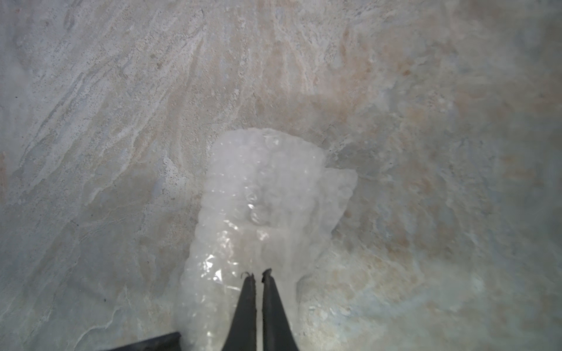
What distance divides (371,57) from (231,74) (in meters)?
0.120

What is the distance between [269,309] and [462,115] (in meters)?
0.176

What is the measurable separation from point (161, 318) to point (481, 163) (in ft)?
0.921

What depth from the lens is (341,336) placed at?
146 millimetres

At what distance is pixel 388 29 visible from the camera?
156 mm

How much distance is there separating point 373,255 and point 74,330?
0.970 feet

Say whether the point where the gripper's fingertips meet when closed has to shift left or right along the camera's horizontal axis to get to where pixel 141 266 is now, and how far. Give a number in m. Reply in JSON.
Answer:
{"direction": "left", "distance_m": 0.123}

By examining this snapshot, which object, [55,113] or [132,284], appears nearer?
[132,284]

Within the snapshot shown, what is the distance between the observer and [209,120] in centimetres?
18.5

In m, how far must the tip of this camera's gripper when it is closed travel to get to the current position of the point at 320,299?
0.078

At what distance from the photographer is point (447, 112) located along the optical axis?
0.142m

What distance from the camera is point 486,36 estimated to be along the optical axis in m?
0.142

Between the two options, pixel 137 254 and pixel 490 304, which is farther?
pixel 137 254

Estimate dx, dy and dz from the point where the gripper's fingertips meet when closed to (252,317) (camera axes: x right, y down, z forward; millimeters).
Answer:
(-6, -4, -26)

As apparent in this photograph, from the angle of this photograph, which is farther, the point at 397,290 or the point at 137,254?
the point at 137,254

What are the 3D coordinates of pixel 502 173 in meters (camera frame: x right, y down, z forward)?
(0.157, -0.002, 0.132)

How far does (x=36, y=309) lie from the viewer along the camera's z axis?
21.3cm

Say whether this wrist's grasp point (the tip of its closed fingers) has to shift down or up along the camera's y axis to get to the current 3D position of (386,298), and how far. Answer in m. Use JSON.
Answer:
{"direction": "down", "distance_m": 0.032}

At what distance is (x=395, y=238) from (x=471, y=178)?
0.209 feet

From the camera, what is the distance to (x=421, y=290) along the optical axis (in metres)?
0.137

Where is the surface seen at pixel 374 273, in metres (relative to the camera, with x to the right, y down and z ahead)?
(0.077, 0.067, 0.144)

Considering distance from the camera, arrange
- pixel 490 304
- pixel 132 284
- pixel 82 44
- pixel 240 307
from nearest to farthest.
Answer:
1. pixel 240 307
2. pixel 490 304
3. pixel 132 284
4. pixel 82 44

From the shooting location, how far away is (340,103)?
16.0 centimetres

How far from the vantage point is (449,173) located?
13.9 centimetres

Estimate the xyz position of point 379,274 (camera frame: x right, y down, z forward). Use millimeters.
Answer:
(81, 67, 143)

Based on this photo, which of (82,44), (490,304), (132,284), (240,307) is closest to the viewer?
(240,307)

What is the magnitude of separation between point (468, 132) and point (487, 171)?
0.090 ft
